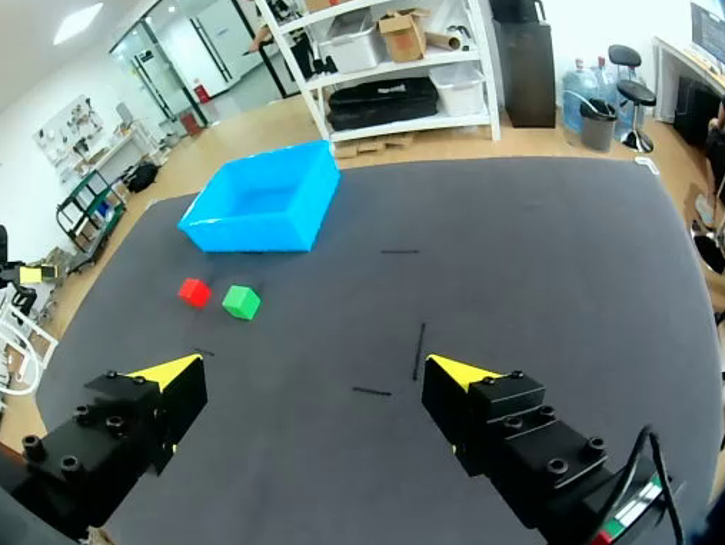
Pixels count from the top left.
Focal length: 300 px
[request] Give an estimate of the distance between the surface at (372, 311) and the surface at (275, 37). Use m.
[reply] About 1.82 metres, straight-line.
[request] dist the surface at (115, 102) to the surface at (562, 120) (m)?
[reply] approx 5.70 metres
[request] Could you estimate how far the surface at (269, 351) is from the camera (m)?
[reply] Looks like 0.32 metres.
